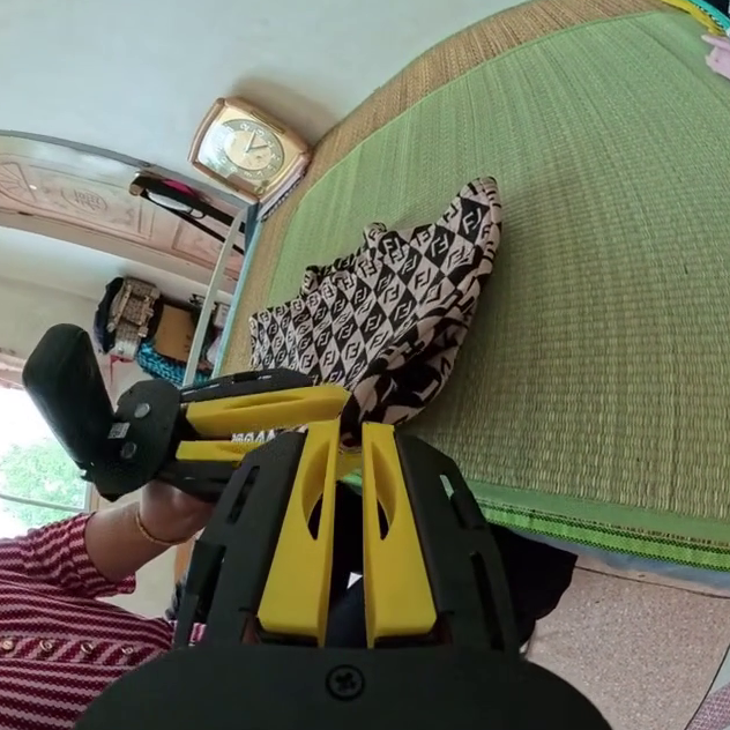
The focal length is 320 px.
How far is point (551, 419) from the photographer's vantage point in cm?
24.1

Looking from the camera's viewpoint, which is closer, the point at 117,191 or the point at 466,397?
the point at 466,397

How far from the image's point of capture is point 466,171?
1.427 ft

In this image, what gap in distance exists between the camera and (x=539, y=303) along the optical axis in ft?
0.944

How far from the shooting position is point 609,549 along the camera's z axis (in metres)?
0.164

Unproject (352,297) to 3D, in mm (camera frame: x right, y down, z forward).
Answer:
(-19, -109, 519)

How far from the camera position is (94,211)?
56.67 inches

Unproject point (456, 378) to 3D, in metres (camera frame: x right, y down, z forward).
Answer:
(0.095, 0.012, 0.330)

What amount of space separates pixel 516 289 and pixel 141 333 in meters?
2.497

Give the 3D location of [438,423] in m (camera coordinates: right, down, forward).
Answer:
(0.077, 0.059, 0.328)

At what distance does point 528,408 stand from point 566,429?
0.130 feet

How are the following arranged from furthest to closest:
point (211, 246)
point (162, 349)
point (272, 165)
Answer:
1. point (162, 349)
2. point (211, 246)
3. point (272, 165)

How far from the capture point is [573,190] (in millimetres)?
290

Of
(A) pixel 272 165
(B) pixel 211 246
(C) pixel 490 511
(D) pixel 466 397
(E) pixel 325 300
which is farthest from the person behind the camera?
(B) pixel 211 246

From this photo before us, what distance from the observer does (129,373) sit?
258.8 cm

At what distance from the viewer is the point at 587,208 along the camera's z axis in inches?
10.73

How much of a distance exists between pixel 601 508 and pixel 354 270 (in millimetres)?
490

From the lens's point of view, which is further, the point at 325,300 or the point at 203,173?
the point at 203,173

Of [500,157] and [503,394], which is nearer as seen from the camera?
[503,394]

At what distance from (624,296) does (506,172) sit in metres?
0.243

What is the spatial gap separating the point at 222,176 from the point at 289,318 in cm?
97.2

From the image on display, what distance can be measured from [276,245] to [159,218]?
1.124 metres

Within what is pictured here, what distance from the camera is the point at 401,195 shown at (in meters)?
0.544
